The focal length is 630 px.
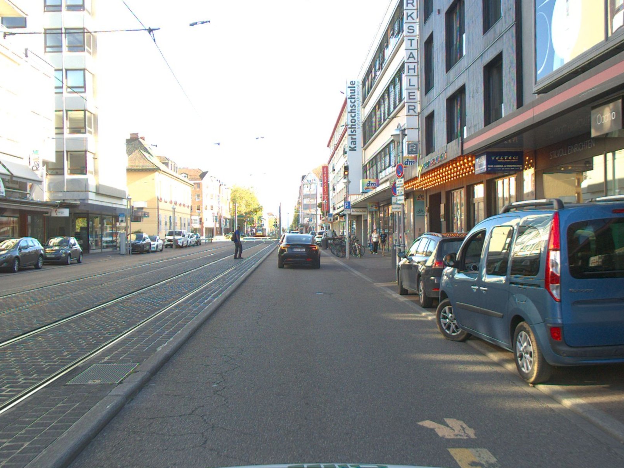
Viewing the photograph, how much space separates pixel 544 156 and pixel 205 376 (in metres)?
12.8

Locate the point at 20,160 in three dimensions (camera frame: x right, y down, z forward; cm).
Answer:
(-1787, -426, 3837)

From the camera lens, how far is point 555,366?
7061mm

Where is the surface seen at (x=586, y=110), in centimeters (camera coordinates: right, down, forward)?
(501, -214, 1152)

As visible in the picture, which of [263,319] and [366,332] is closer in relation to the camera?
[366,332]

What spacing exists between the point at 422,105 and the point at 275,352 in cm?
2464

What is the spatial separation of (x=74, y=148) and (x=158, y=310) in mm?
43679

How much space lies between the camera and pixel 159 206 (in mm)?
77491

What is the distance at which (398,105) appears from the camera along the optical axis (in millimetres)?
38009

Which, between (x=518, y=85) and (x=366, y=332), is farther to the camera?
(x=518, y=85)

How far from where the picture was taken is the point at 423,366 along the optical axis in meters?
7.31

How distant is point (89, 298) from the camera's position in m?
14.3

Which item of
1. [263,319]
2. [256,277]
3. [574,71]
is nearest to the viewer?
[263,319]

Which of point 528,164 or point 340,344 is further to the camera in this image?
point 528,164

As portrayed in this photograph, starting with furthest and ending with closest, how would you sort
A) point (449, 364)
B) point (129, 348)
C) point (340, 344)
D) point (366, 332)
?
point (366, 332), point (340, 344), point (129, 348), point (449, 364)

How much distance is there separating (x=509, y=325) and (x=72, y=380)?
474cm

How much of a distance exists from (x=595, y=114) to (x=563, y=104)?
71 cm

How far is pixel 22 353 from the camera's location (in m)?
7.79

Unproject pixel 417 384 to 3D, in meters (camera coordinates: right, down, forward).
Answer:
(1.09, 1.48, 6.55)

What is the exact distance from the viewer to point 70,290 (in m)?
16.7

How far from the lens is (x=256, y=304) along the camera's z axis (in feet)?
44.4

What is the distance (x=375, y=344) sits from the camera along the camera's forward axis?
878cm

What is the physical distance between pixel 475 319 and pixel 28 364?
5.50 metres
